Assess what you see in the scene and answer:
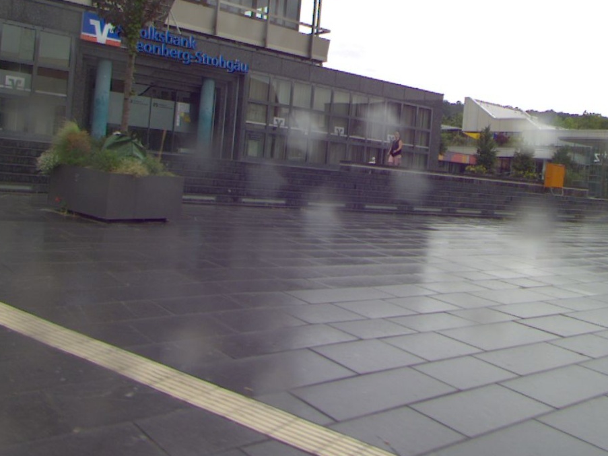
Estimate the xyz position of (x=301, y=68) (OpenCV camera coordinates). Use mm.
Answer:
(-93, -5913, 25283)

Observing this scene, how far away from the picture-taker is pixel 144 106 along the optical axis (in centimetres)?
2288

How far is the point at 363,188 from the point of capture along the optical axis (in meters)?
19.9

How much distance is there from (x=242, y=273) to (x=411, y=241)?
549cm

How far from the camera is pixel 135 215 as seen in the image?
34.8ft

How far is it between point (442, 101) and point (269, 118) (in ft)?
31.9

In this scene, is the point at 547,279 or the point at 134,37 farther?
the point at 134,37

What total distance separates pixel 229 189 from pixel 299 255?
280 inches

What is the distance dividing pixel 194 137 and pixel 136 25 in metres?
14.0

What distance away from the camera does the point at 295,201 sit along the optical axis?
16.9m

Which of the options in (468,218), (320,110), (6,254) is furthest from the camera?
(320,110)

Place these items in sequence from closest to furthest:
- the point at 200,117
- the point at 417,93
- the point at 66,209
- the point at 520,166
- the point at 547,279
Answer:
the point at 547,279, the point at 66,209, the point at 200,117, the point at 417,93, the point at 520,166

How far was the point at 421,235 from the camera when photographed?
1362 centimetres

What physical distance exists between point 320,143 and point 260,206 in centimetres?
1121

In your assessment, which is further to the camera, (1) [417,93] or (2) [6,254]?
(1) [417,93]

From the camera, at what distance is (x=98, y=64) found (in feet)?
69.6

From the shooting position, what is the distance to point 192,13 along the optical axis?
2655 cm

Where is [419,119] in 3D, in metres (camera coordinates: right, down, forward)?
(5.28, -4.77, 29.88)

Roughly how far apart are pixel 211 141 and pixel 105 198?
46.5 feet

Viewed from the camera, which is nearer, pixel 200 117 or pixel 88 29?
pixel 88 29

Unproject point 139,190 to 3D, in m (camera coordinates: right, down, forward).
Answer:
(-2.56, -0.57, 10.60)

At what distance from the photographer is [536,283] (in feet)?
29.9

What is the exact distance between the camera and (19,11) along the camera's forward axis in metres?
19.1
